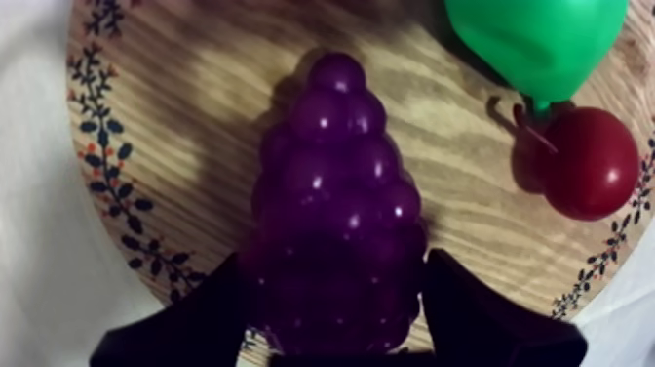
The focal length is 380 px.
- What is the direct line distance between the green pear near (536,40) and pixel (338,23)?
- The Euclidean distance from the green pear near (536,40) to pixel (338,23) measures 0.074 m.
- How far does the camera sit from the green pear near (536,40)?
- The camera sees the green pear near (536,40) at a depth of 0.092 m.
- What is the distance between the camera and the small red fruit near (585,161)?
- Relative to the camera, the small red fruit near (585,161) sits at a depth of 0.123 m.
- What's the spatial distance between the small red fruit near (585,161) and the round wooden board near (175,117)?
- A string stretched from the small red fruit near (585,161) to the round wooden board near (175,117) would measure 0.162 m.
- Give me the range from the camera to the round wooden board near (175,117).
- The distance from the camera to the round wooden board near (175,117) is 0.138 m.
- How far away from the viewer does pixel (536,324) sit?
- Along the camera's viewing axis, pixel (536,324) is 0.073 m out.
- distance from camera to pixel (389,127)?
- In this image, the depth of pixel (389,127) is roughly 0.151 m.
